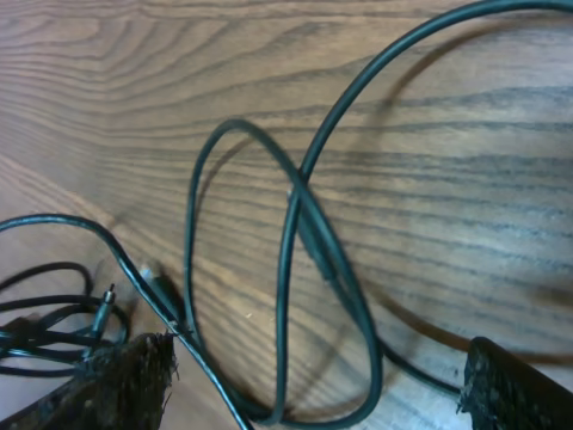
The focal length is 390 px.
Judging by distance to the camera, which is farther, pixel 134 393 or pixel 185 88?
pixel 185 88

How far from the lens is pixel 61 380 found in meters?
0.316

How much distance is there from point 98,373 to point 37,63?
348 millimetres

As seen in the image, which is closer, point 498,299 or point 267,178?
point 498,299

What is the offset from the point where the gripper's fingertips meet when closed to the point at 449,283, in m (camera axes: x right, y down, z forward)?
(0.047, -0.011, 0.033)

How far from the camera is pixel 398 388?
0.140 metres

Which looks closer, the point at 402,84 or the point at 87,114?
the point at 402,84

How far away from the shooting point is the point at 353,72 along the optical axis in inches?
5.92

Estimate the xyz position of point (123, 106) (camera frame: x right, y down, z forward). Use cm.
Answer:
(-10.2, -6.9, 25.4)

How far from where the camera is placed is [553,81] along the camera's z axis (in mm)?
108

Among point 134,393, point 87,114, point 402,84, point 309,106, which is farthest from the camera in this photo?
point 87,114

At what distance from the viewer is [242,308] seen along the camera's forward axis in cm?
19.0

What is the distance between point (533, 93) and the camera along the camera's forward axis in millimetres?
111

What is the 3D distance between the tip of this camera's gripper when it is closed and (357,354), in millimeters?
63

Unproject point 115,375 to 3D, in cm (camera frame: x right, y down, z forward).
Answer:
(-3.1, 2.9, 7.2)

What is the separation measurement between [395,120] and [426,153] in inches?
0.69

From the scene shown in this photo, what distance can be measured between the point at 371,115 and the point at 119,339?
215 mm

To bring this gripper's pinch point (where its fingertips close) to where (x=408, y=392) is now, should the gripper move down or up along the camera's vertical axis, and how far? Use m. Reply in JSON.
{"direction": "down", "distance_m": 0.030}

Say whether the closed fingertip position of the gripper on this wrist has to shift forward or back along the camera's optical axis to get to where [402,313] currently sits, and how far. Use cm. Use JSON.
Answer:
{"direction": "forward", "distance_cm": 4.4}

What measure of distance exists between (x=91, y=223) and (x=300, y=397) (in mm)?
183

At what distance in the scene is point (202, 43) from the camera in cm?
20.7

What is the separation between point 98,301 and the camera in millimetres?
270

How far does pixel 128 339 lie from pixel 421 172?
21.3cm

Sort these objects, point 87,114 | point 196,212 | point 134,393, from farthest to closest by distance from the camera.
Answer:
point 87,114 → point 196,212 → point 134,393

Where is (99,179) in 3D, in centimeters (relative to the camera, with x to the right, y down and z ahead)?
(-12.6, -2.4, 27.4)

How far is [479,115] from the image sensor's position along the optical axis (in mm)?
121

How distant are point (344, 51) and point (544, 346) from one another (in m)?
0.126
